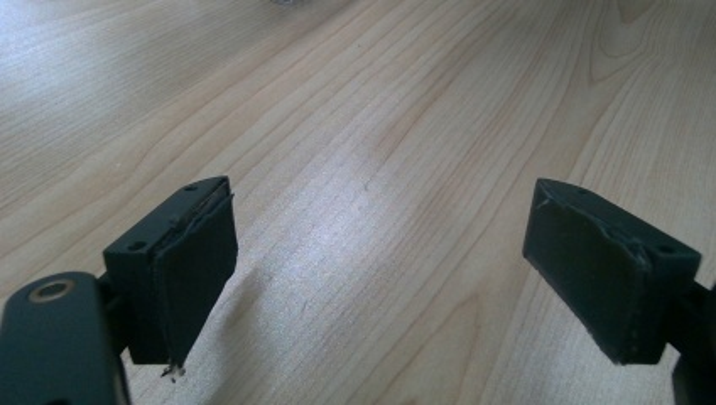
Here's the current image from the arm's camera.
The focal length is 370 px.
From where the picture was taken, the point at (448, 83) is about 17.5 cm away.
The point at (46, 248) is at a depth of 11.6 cm.
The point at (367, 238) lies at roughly 12.9 cm from the camera.
